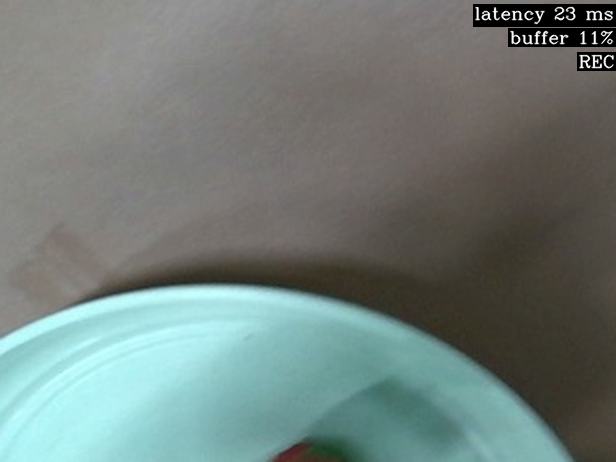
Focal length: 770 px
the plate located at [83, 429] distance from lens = 0.21 metres
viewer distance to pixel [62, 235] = 0.20 metres
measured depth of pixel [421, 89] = 0.18 metres
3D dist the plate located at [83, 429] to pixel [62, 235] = 0.05 metres
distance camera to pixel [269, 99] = 0.19 metres
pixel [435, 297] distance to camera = 0.20 metres
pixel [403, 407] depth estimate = 0.20 metres
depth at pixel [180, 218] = 0.20 metres
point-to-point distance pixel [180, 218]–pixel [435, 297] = 0.07 metres
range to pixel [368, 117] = 0.19 metres
